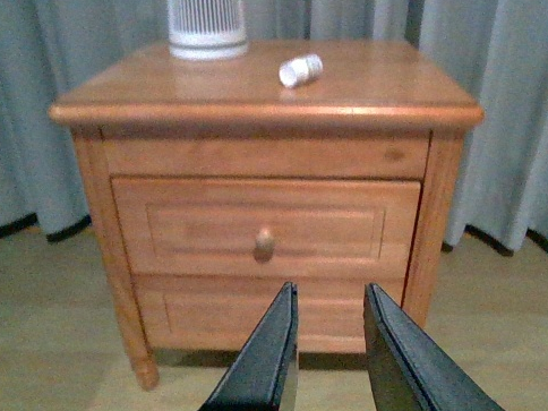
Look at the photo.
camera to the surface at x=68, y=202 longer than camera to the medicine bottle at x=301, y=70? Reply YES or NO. YES.
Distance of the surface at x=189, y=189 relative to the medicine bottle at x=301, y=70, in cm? Somewhere around 20.0 cm.
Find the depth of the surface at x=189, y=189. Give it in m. The surface at x=189, y=189 sits about 0.564 m away.
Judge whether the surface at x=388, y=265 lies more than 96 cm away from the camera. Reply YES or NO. NO.
